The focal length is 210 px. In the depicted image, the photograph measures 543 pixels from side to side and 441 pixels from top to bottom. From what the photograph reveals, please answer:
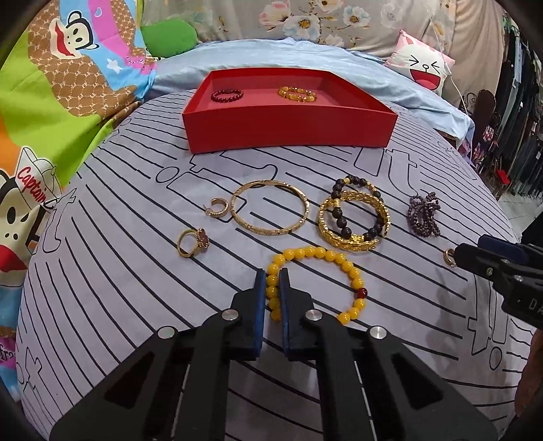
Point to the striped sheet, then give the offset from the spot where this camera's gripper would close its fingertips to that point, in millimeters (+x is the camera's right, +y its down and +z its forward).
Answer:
(102,288), offset (-127, 17, -19)

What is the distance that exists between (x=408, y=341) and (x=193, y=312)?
14.0 cm

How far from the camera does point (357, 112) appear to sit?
0.617 ft

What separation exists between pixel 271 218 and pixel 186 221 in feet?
0.220

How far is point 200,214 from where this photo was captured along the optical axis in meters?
0.158

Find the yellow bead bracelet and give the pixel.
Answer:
(316,282)

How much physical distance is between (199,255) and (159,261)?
31 millimetres

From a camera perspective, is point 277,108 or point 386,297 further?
point 277,108

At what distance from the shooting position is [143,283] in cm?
12.0

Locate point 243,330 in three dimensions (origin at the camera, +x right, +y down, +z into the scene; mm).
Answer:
(-11, 41, 70)

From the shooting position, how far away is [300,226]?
155mm

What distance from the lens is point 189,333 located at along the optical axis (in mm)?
68

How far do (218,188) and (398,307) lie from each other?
171mm

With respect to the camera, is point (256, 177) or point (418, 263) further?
point (256, 177)

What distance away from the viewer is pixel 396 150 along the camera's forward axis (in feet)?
0.777

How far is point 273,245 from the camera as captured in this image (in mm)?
145

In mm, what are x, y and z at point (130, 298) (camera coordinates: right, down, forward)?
(-97, 53, 112)

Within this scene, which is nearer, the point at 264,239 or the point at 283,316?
the point at 283,316

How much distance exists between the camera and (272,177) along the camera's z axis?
186 mm
